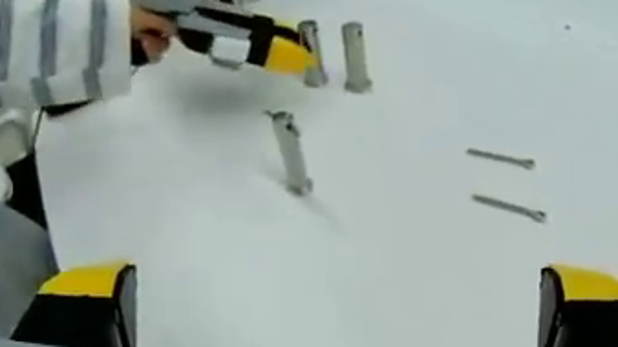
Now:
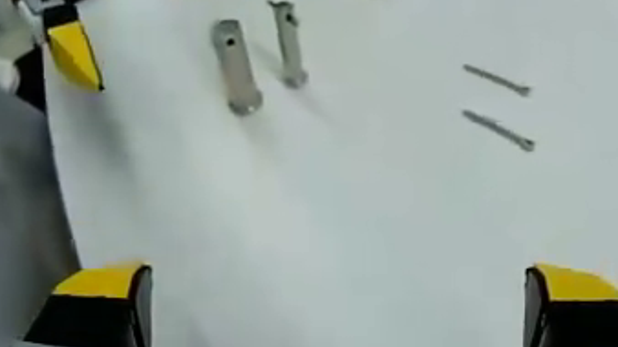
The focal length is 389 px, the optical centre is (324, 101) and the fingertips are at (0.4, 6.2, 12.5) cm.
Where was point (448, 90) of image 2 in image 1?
[454, 177]
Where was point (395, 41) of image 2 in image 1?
[394, 135]
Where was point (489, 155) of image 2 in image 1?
[501, 234]
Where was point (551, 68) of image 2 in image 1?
[550, 136]
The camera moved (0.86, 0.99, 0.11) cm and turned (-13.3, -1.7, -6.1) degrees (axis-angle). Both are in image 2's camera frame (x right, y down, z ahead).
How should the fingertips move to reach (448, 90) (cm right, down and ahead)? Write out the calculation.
In image 1: (454, 177)
Lens distortion: too large to triangulate
Depth ≈ 26.2 cm
Right of the camera ≈ 8.7 cm
Down from the camera ≈ -0.8 cm
From the fingertips = (right, down, depth) - fingertips = (8.7, -0.8, 26.2) - (0.4, 6.2, 12.5) = (8.3, -7.0, 13.7) cm
Between the fingers? no
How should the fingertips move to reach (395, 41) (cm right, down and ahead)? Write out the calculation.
In image 1: (394, 135)
Lens distortion: too large to triangulate
Depth ≈ 30.6 cm
Right of the camera = (x - centre x) × depth / focal length = (395 - 324) × 30.6 / 389 = 5.6 cm
Down from the camera = (y - centre y) × depth / focal length = (41 - 101) × 30.6 / 389 = -4.7 cm
From the fingertips = (right, down, depth) - fingertips = (5.6, -4.7, 30.6) - (0.4, 6.2, 12.5) = (5.2, -10.9, 18.1) cm
Between the fingers? no
